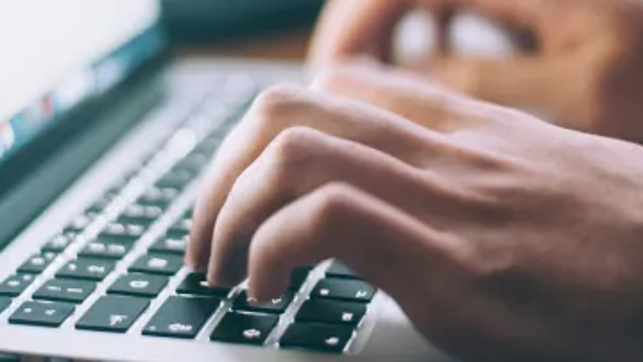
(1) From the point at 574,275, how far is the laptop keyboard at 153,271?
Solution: About 13.0 centimeters apart.
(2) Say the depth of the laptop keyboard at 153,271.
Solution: 55.4 centimeters from the camera.
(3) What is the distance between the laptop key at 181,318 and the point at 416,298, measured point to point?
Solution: ~7.1 centimeters
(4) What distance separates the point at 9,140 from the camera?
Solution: The point at 9,140 sits about 62.6 centimeters away.
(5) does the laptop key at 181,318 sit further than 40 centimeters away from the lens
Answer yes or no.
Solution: Yes
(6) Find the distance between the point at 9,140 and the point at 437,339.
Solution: Straight line: 19.1 centimeters.
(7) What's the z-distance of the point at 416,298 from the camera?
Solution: 50.2 centimeters or so.
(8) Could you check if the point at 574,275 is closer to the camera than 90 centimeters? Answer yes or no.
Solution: Yes
